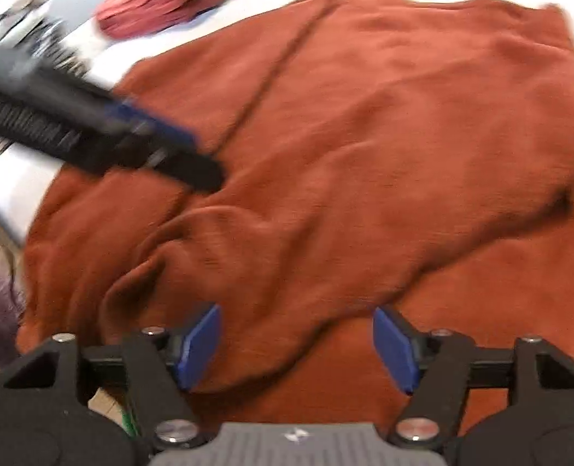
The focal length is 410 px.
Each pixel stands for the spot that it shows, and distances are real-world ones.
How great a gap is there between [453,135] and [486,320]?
14.2 cm

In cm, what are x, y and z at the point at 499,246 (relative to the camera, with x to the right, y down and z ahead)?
(12.8, 0.9, 22.2)

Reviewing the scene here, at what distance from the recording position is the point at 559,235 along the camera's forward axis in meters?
0.216

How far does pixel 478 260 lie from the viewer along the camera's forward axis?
0.221 meters

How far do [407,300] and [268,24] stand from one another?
0.367 metres

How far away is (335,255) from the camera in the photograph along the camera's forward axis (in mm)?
236

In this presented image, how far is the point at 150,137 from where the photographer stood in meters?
0.142

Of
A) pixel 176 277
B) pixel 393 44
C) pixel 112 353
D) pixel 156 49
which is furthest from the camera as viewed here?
pixel 156 49

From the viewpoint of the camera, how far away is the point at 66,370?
69 millimetres

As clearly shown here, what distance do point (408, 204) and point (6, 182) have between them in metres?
0.513

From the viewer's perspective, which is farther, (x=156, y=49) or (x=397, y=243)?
(x=156, y=49)

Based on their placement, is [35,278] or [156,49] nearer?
[35,278]

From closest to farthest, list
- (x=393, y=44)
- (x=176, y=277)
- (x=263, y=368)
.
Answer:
(x=263, y=368), (x=176, y=277), (x=393, y=44)

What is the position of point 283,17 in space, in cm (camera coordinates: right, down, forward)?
(-0.6, -25.5, 43.8)

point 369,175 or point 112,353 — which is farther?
point 369,175

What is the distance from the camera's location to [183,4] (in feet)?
1.838

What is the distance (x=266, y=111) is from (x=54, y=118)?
0.846 ft

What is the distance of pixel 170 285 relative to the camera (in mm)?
256

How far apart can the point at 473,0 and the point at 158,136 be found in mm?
458

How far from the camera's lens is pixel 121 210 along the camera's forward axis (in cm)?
31.4

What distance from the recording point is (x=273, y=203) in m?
0.279

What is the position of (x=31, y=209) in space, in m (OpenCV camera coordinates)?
(-0.296, -0.024, 0.408)

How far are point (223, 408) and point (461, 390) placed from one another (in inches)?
6.71
